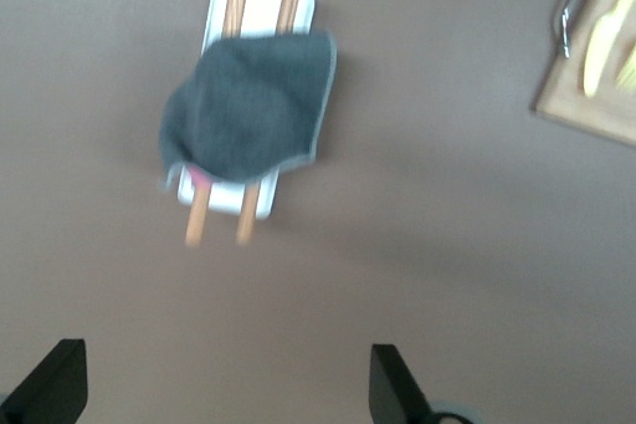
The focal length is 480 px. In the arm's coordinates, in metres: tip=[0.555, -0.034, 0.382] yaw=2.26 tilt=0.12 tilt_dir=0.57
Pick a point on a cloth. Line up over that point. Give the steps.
Cloth: pixel (250, 107)
Going straight down, the gripper lands at: (253, 189)
Gap right in the picture ≈ 0.000 m
Gap up in the picture ≈ 0.075 m
Picture right, in the arm's axes = (cos(yaw), sin(yaw)) = (cos(2.26), sin(2.26)) = (-0.636, 0.772)
Picture up, in the arm's axes = (-sin(yaw), cos(yaw)) = (-0.772, -0.636)
Move = gap right · picture right + gap up · picture up = 0.000 · (-0.636, 0.772) + 0.075 · (-0.772, -0.636) = (-0.058, -0.048) m
Target = tip + move = (0.555, -0.034) + (-0.058, -0.048) = (0.497, -0.082) m
Distance to move = √((-0.058)² + (-0.048)²) = 0.075 m
Lined up before the move (within 0.02 m)? 0.075 ≥ 0.02, so no
